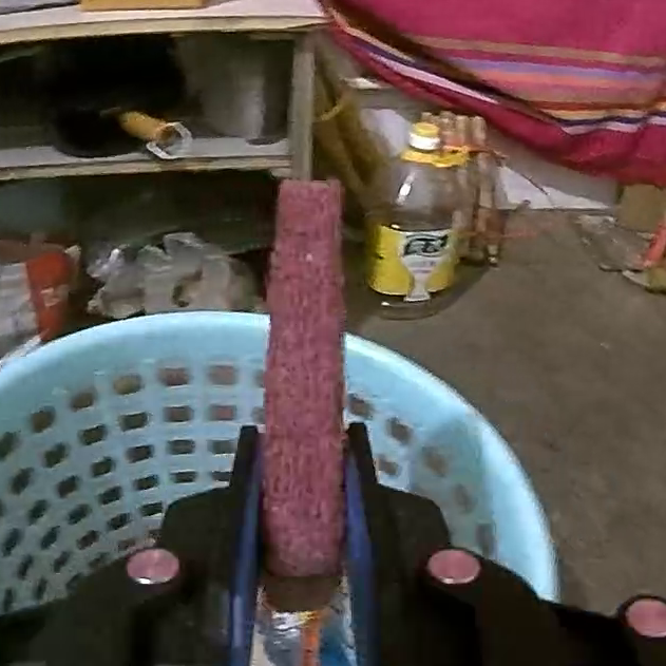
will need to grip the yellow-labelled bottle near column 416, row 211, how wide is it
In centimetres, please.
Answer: approximately 15.9 cm
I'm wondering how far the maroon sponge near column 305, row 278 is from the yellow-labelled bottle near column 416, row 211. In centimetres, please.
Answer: approximately 95.8 cm
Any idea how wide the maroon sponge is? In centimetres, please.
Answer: approximately 1.4 cm
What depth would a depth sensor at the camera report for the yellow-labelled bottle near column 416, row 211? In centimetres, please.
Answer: approximately 105.9 cm
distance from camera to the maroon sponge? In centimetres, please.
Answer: approximately 12.7 cm
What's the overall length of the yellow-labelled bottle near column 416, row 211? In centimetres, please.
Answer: approximately 34.2 cm
